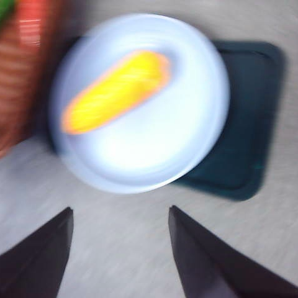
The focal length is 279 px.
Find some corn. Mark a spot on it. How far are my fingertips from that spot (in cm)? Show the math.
Where the fingertips would meet: at (122, 215), depth ≈ 12.3 cm
Corn: at (115, 92), depth ≈ 30.2 cm
Forward = object depth − fingertip depth = 30.2 − 12.3 = 17.9 cm
Right of the fingertips ≈ -0.6 cm
Down from the fingertips ≈ -9.0 cm
Straight-line distance = √(forward² + right² + down²) = √(17.9² + (-0.6)² + (-9.0)²) = 20.0 cm
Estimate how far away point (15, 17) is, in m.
0.425
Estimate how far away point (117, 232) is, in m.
0.326
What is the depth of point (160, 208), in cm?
31.0
